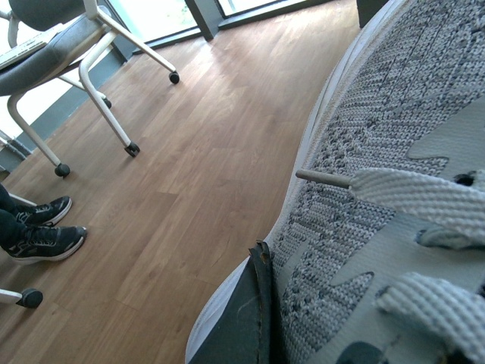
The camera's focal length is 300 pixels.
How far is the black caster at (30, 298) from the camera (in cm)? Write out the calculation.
Actual span ≈ 5.6 cm
Opposite edges: (22, 295), (40, 303)
Span in pixels = √((40 − 22)² + (303 − 295)²) = 20 px
Depth = focal length × actual span / span in pixels = 300 × 5.6 / 20 = 84.0 cm
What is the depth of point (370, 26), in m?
0.126
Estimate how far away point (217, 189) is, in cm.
89.6
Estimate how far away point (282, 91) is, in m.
1.113
